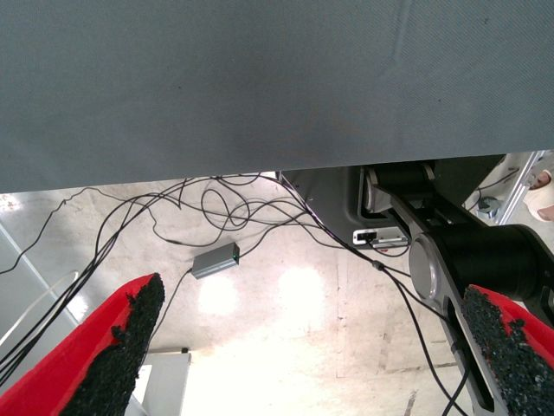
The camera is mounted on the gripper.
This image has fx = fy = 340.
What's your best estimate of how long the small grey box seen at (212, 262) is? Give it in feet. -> 0.7
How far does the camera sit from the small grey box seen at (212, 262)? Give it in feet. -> 4.6
